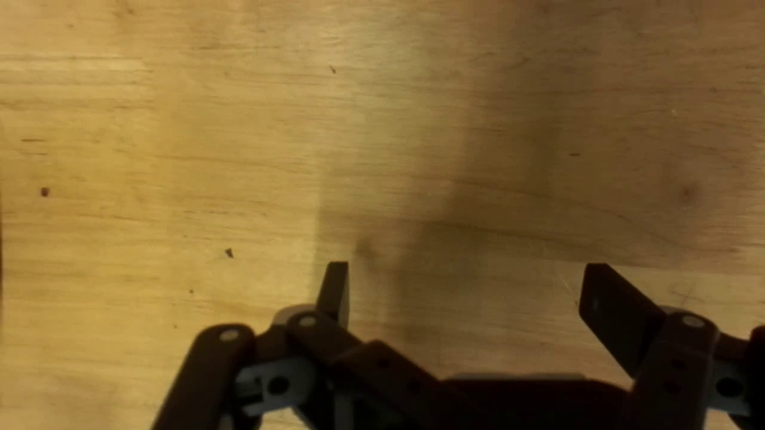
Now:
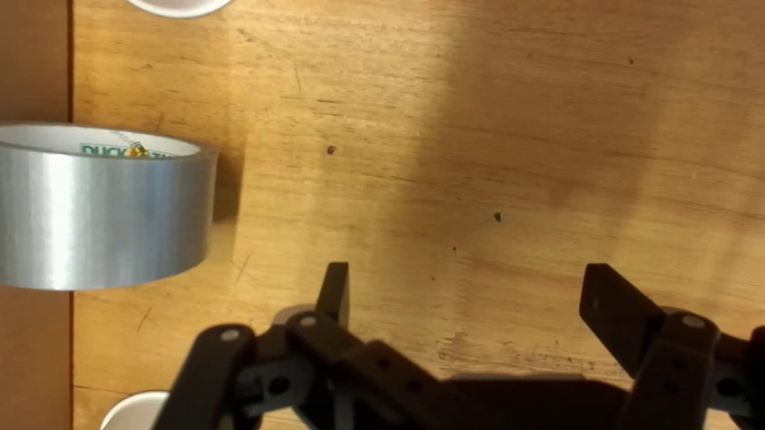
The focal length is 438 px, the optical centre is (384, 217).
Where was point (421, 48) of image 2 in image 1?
[114, 76]
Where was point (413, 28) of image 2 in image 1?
[103, 55]
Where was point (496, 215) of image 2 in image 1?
[227, 251]
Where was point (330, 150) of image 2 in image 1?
[43, 192]
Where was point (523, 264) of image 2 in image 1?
[266, 304]
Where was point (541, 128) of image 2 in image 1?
[254, 151]
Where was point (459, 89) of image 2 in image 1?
[162, 116]
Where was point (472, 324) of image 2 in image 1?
hidden
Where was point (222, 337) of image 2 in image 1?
on the gripper
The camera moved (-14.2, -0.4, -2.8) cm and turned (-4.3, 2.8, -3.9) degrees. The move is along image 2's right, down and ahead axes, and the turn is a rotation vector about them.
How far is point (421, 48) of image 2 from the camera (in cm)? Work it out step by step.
In image 1: (114, 76)
Lens distortion: small
With the camera's turn undone = (114, 76) rotated by (4.3, -2.8, 3.9) degrees = (87, 13)
Shift in x = 87 − 421 = -334 px
Pixels from centre = 87 − 384 = -297 px
Depth = (focal length × move right − pixels from centre × move ahead) / shift = (438 × (-14.2) − (-297) × (-2.8)) / (-334) = (-6219.6 − 831.6) / (-334) = -7051.2 / (-334) = 21.1 cm
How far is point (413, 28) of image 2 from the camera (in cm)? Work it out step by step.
In image 1: (103, 55)
Lens distortion: small
With the camera's turn undone = (103, 55) rotated by (4.3, -2.8, 3.9) degrees = (75, -11)
Shift in x = 75 − 413 = -338 px
Pixels from centre = 75 − 384 = -309 px
Depth = (focal length × move right − pixels from centre × move ahead) / shift = (438 × (-14.2) − (-309) × (-2.8)) / (-338) = (-6219.6 − 865.2) / (-338) = -7084.8 / (-338) = 21.0 cm
